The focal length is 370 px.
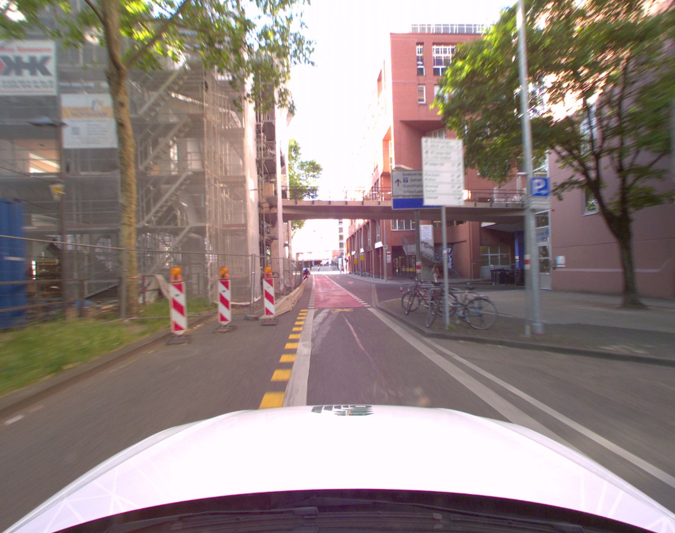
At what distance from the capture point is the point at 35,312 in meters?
7.51

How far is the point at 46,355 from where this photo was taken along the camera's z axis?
520cm

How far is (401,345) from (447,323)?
5.59 feet

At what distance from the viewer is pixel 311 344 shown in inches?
294

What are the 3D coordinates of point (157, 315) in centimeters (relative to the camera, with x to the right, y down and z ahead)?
(-498, 136, 1017)

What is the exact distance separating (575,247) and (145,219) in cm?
1822

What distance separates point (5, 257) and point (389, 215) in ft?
66.4

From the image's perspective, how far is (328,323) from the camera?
405 inches

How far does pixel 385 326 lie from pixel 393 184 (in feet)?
24.5

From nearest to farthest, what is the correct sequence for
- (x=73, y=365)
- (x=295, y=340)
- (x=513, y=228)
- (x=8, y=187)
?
(x=73, y=365)
(x=295, y=340)
(x=8, y=187)
(x=513, y=228)

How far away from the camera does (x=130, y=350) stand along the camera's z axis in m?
6.74

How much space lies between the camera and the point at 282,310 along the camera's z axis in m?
12.4

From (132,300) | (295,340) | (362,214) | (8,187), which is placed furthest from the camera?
(362,214)

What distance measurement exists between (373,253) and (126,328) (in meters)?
48.2

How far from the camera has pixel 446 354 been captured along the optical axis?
6475 millimetres

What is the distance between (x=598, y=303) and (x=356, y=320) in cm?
863

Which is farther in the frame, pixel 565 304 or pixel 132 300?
pixel 565 304

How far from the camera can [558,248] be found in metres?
18.0

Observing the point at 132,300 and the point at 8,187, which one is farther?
the point at 8,187

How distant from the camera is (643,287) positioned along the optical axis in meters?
13.3

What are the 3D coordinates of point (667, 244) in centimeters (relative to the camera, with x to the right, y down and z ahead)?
(1121, -73, 1248)

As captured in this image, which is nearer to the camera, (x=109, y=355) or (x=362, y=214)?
(x=109, y=355)

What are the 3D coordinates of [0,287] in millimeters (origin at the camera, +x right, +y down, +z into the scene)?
(-6568, 411, 7169)
